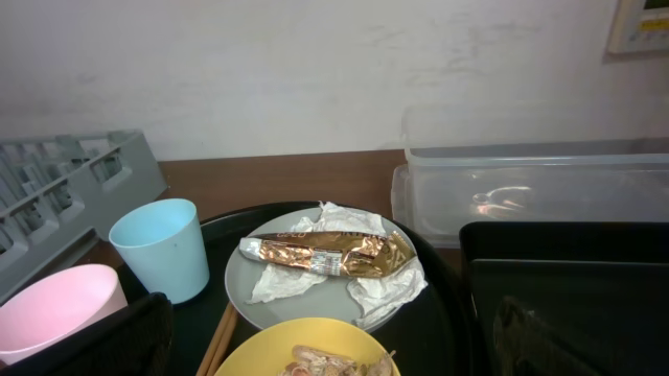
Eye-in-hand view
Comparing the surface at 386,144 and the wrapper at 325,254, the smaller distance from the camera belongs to the wrapper at 325,254.
